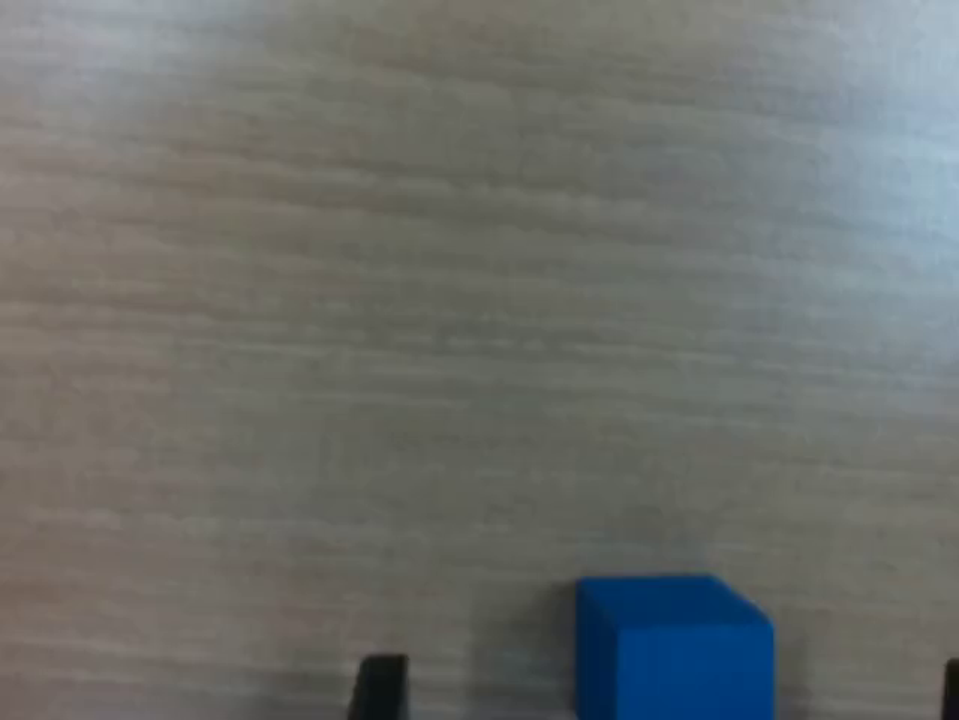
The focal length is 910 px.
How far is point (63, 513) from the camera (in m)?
0.15
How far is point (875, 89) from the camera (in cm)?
16.3
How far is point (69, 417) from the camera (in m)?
0.15
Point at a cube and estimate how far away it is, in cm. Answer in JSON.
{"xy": [670, 648], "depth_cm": 14.0}
